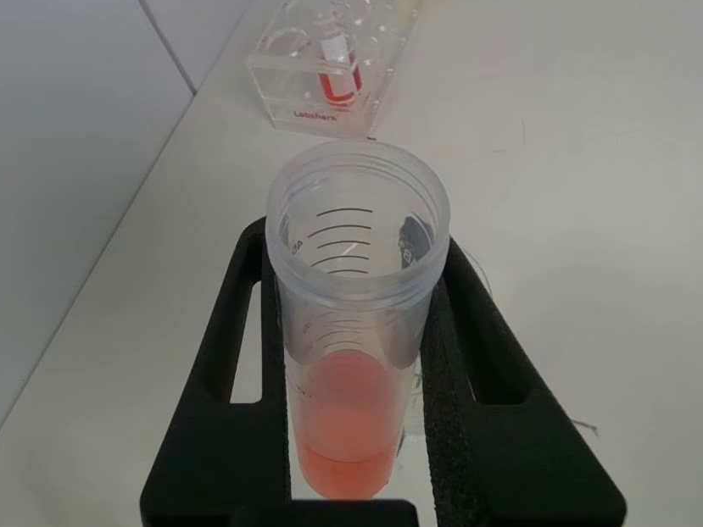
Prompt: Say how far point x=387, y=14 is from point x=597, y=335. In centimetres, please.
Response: About 27.4 centimetres.

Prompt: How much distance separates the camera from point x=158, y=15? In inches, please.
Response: Estimated at 16.5 inches.

